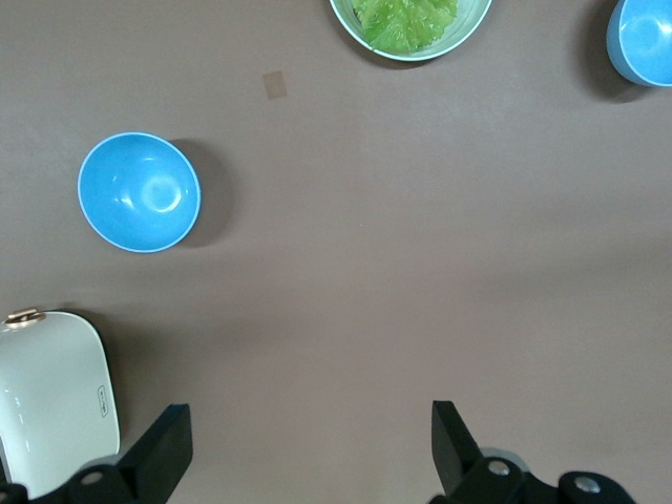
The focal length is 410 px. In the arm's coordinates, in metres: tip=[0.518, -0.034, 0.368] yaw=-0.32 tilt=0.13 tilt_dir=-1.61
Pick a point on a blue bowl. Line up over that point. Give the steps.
Blue bowl: pixel (139, 188)
Spot straight below the gripper: (320, 243)
Error right in the image ≈ -0.220 m
Error up in the image ≈ 0.078 m
Image right, in the arm's axes = (cos(yaw), sin(yaw)) = (cos(-0.32), sin(-0.32)) = (0.949, -0.315)
Image up, in the arm's axes = (-sin(yaw), cos(yaw)) = (0.315, 0.949)
Move = error right × image right + error up × image up = -0.220 × (0.949, -0.315) + 0.078 × (0.315, 0.949) = (-0.184, 0.143) m
Goal = tip + move = (0.518, -0.034) + (-0.184, 0.143) = (0.334, 0.109) m
Distance to move = √((-0.184)² + 0.143²) = 0.233 m
Already lined up (within 0.02 m)? 0.233 ≥ 0.02, so no
